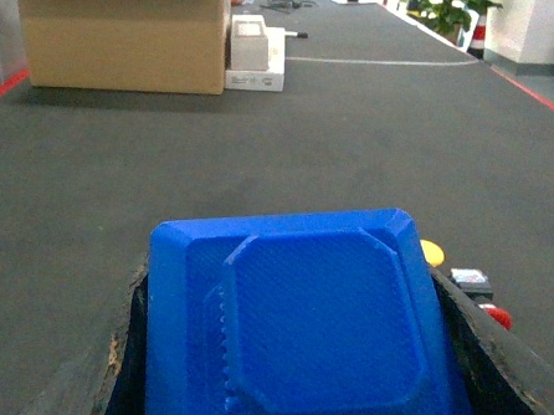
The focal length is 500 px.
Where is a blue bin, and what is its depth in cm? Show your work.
Pixel: (298, 329)
Opposite edges: (148, 326), (444, 326)
Span in pixels = 444 - 148 = 296 px
Actual span ≈ 4.5 cm
Distance from the camera = focal length × actual span / span in pixels = 500 × 4.5 / 296 = 7.6 cm
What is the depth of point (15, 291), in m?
0.561
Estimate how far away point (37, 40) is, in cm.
114.4
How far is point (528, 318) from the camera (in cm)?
53.1
